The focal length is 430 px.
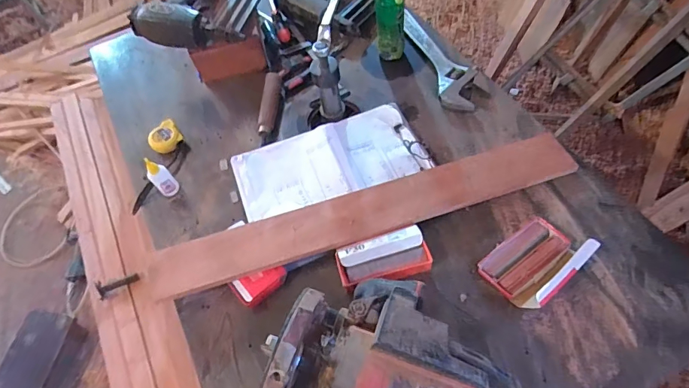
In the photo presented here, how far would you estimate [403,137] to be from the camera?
768mm

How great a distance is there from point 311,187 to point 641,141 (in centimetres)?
123.8

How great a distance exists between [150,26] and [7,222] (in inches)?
58.20

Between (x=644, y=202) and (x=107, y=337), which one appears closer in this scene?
(x=107, y=337)

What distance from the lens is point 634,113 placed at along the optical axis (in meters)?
1.45

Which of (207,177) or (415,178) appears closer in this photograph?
(415,178)

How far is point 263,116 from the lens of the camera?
0.82 meters

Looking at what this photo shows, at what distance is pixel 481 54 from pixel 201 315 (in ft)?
5.18

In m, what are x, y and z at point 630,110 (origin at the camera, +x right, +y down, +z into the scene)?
(0.965, -0.280, 1.467)

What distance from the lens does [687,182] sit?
1234mm

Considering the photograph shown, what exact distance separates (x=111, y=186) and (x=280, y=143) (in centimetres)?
34.7

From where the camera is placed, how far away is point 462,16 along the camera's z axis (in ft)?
6.26

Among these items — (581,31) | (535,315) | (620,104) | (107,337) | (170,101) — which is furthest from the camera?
(581,31)

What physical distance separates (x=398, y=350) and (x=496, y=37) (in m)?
1.64

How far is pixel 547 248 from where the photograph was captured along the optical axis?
2.055 ft

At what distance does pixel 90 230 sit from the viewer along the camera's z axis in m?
0.80

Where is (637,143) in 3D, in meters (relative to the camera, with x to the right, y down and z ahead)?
(0.961, -0.164, 1.426)

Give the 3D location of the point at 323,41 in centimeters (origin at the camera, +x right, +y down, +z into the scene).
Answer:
(-3.3, -24.0, 68.6)

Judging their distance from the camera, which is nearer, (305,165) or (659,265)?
(659,265)

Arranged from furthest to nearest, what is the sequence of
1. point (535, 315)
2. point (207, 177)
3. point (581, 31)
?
point (581, 31), point (207, 177), point (535, 315)

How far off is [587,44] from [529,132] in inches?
35.29

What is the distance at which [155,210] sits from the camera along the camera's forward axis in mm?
761

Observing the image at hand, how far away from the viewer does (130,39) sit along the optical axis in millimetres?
989
